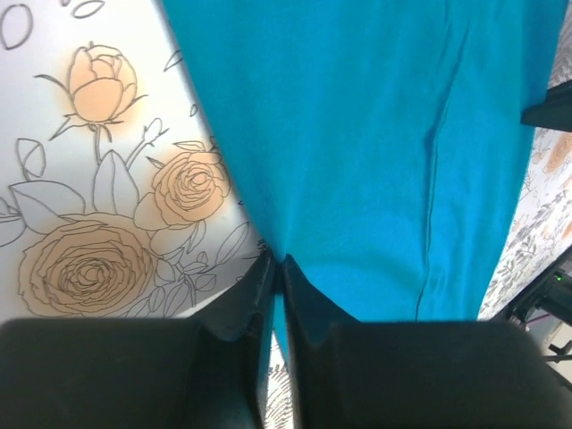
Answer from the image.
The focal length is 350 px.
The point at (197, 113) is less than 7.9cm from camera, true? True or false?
false
